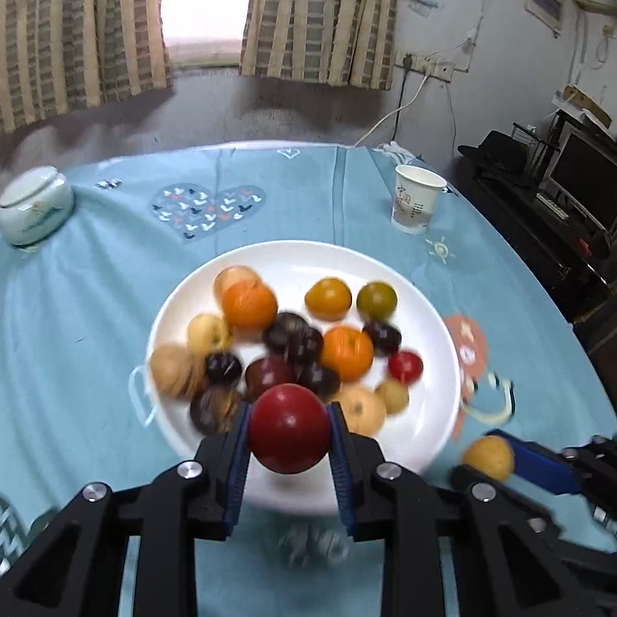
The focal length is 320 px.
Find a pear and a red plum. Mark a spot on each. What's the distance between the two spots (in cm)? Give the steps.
Pear: pixel (489, 457), depth ≈ 11.1 cm
Red plum: pixel (289, 436), depth ≈ 10.0 cm
Offset across the image ≈ 8.9 cm
Depth offset = 11.1 - 10.0 = 1.1 cm
Total distance = √(offset across the image² + depth offset²) = √(8.9² + 1.1²) = 9.0 cm
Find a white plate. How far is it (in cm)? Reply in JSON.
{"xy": [433, 415], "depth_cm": 23.1}
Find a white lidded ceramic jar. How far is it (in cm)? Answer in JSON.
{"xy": [35, 208], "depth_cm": 32.2}
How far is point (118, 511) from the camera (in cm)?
6.6
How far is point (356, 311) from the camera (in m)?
0.307
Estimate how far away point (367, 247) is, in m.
0.378
